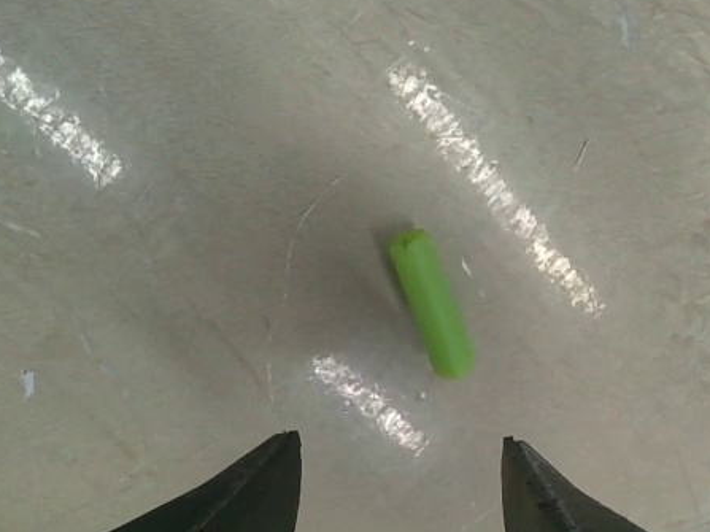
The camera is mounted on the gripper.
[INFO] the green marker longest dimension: 43mm
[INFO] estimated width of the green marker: 12mm
